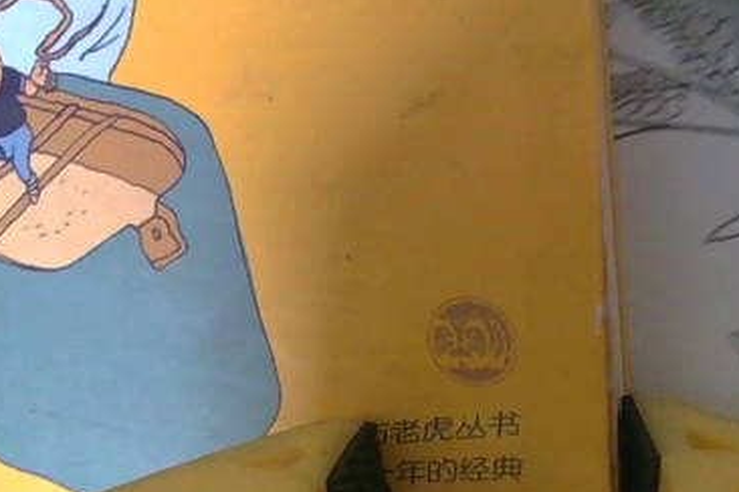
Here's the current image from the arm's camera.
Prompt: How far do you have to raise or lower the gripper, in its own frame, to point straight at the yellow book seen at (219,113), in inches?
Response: Move the gripper 1.4 in up.

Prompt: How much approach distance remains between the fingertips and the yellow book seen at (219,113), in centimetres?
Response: It's 1.5 cm.

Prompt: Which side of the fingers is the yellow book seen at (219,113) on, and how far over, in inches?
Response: Close to 1.2 in to the left.

